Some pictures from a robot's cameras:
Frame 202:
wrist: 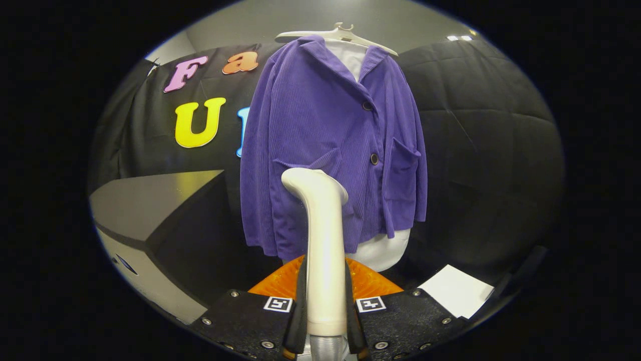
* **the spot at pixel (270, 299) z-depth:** 6 cm
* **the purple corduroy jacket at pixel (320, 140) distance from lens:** 28 cm
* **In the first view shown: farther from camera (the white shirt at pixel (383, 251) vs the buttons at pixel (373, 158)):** the white shirt
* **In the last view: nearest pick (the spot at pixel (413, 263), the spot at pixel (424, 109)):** the spot at pixel (424, 109)
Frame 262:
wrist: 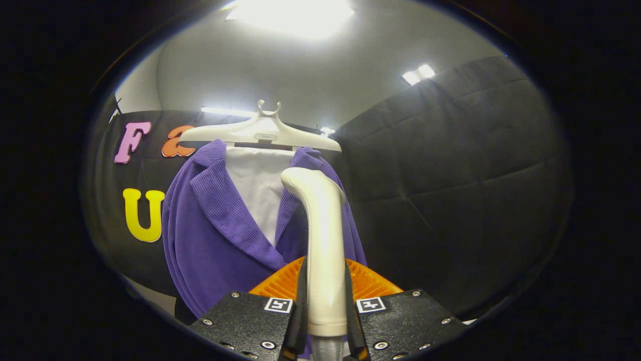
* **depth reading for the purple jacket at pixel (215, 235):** 19 cm
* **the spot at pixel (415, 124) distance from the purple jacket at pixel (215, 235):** 81 cm
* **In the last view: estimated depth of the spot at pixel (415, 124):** 60 cm
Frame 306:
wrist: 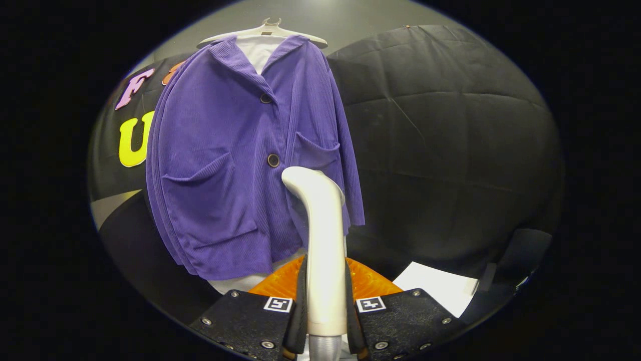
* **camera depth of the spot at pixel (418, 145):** 51 cm
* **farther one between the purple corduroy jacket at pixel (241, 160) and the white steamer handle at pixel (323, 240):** the purple corduroy jacket
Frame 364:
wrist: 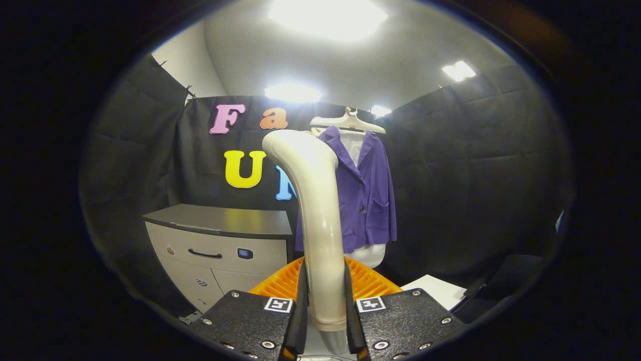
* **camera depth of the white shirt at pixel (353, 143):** 71 cm
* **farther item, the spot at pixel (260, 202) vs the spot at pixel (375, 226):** the spot at pixel (260, 202)
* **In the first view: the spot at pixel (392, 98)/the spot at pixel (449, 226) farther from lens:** the spot at pixel (449, 226)
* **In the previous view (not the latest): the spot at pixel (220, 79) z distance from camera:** 18 cm
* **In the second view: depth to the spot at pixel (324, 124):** 308 cm
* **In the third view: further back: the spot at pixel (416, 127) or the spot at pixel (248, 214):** the spot at pixel (416, 127)
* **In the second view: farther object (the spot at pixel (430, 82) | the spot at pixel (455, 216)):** the spot at pixel (430, 82)
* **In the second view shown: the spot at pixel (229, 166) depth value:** 24 cm
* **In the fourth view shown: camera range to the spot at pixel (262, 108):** 114 cm
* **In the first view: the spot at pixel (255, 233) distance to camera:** 31 cm
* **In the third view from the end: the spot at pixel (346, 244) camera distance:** 27 cm
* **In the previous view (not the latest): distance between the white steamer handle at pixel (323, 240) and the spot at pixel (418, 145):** 57 cm
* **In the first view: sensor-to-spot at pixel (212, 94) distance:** 59 cm
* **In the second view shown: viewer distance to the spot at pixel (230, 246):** 19 cm
